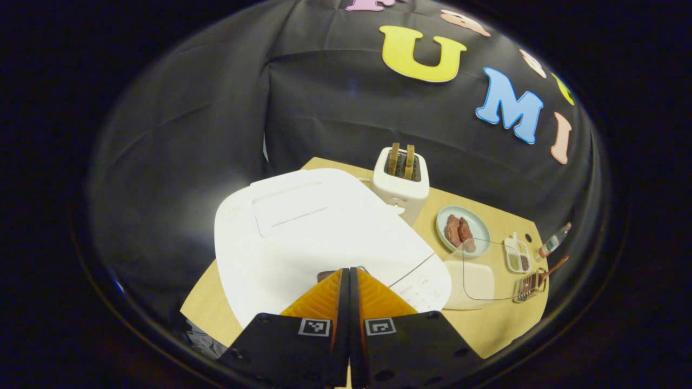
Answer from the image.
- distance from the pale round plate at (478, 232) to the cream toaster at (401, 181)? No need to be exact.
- approx 385 millimeters
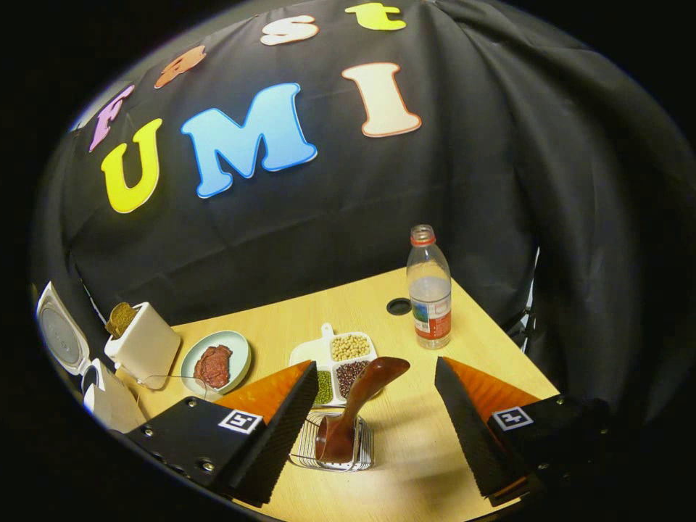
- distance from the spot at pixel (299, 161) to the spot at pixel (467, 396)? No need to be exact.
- approx 617 millimeters
